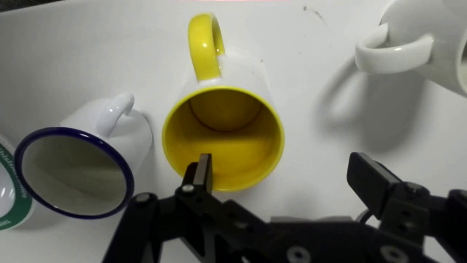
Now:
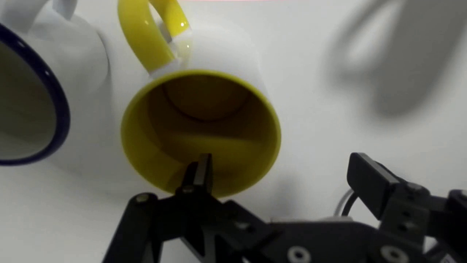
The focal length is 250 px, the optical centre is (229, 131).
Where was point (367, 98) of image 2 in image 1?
[355, 140]
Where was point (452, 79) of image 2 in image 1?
[426, 120]
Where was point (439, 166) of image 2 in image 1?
[437, 190]
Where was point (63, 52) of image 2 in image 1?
[127, 141]
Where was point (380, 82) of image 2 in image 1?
[364, 128]
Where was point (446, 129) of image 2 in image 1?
[434, 159]
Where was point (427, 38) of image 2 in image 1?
[395, 93]
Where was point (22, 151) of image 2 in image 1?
[102, 206]
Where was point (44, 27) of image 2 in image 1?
[116, 128]
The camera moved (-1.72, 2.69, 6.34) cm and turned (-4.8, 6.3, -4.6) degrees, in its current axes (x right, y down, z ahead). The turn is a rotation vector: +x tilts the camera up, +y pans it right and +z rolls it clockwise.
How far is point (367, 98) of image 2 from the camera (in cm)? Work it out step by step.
Match in image 1: (355, 140)
Lens distortion: small
Without the rotation = (355, 140) rotated by (4.8, -6.3, 4.6) degrees = (322, 128)
Disparity in x = 322 - 367 = -45 px
Pixels from centre = 322 - 229 = 93 px
Depth = (focal length · move right - pixels from centre · move ahead) / disparity = (250 · (-1.72) - 93 · 6.34) / (-45) = (-430 - 589.62) / (-45) = -1019.62 / (-45) = 22.7 cm
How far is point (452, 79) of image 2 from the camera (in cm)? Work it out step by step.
Match in image 1: (426, 120)
Lens distortion: small
Without the rotation = (426, 120) rotated by (4.8, -6.3, 4.6) degrees = (387, 114)
Disparity in x = 387 - 452 = -65 px
Pixels from centre = 387 - 229 = 158 px
Depth = (focal length · move right - pixels from centre · move ahead) / disparity = (250 · (-1.72) - 158 · 6.34) / (-65) = (-430 - 1001.72) / (-65) = -1431.72 / (-65) = 22.0 cm
